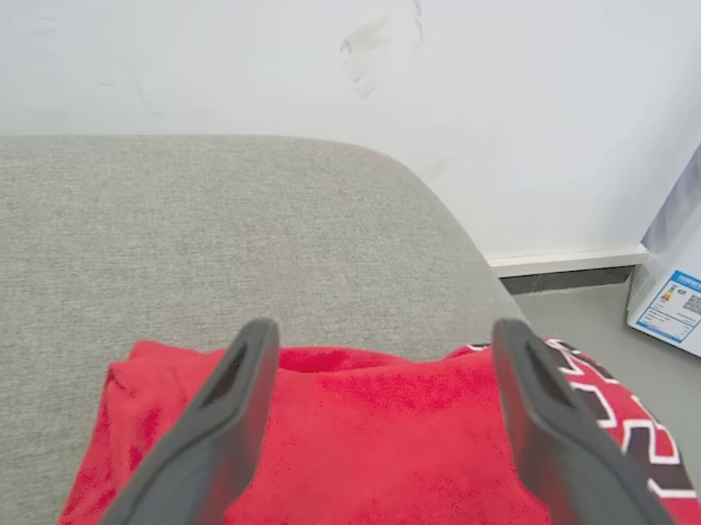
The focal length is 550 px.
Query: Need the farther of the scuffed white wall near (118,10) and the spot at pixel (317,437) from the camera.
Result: The scuffed white wall near (118,10)
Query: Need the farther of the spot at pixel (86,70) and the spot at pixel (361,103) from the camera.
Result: The spot at pixel (361,103)
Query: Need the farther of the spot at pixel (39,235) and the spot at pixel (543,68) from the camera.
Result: The spot at pixel (543,68)
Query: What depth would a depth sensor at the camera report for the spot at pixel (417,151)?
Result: Roughly 605mm
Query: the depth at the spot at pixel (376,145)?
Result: Roughly 588mm
